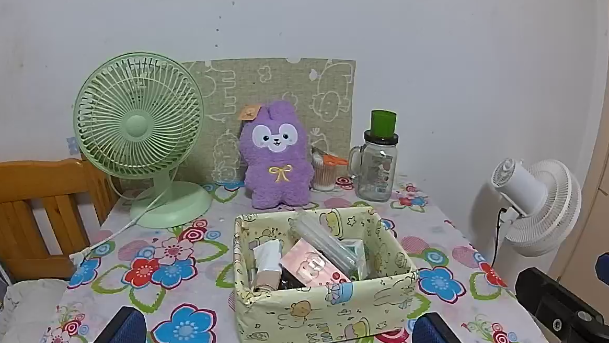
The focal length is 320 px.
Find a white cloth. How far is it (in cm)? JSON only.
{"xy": [31, 301], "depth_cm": 50.0}
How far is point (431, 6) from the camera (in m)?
0.572
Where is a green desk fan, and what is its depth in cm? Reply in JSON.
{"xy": [138, 110], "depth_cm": 42.7}
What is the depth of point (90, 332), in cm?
36.0
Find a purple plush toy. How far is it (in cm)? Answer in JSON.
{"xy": [272, 143], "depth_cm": 61.6}
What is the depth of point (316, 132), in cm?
71.5
